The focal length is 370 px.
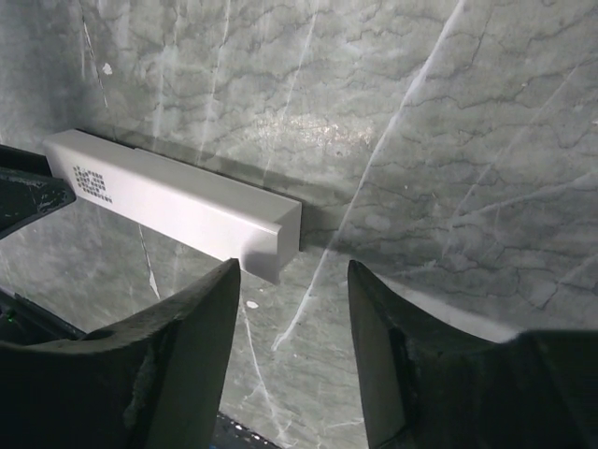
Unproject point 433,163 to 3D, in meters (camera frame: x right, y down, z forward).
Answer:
(0.043, -0.020, 0.123)

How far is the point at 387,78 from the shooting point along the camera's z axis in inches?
4.66

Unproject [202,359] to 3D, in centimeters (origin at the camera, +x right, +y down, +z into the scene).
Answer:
(-2.8, 3.7, 10.0)

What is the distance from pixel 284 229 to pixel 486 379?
0.10m

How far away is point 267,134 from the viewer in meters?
0.15

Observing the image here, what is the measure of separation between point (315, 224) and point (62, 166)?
143mm

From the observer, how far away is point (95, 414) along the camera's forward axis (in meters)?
0.06

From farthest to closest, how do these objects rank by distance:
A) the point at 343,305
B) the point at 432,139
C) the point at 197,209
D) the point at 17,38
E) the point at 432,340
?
the point at 17,38
the point at 343,305
the point at 197,209
the point at 432,139
the point at 432,340

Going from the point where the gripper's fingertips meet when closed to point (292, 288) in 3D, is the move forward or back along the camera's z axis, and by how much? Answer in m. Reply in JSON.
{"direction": "forward", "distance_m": 0.036}

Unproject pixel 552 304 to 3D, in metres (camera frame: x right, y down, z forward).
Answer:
(0.084, 0.028, 0.124)

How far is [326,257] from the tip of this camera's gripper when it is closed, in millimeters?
22

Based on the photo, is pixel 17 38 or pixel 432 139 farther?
pixel 17 38

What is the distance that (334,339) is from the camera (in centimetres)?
18.6

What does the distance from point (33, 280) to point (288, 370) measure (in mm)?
317

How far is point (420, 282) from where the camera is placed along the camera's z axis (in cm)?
14.6

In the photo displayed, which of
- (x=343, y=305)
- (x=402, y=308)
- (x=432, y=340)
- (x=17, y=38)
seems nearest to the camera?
(x=432, y=340)

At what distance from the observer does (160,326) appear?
8.0cm

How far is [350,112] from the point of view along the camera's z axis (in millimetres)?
129

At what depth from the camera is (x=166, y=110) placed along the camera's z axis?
0.17 m

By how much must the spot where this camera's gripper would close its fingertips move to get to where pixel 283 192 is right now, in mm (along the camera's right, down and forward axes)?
(-4, -32, 11)

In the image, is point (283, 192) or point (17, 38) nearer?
point (283, 192)

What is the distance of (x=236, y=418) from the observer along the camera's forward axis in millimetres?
284

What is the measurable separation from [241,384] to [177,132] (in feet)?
0.58

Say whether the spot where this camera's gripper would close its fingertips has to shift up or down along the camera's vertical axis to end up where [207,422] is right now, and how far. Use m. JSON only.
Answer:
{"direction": "down", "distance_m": 0.039}

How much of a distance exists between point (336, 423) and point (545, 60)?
0.684ft

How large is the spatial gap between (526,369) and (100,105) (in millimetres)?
222
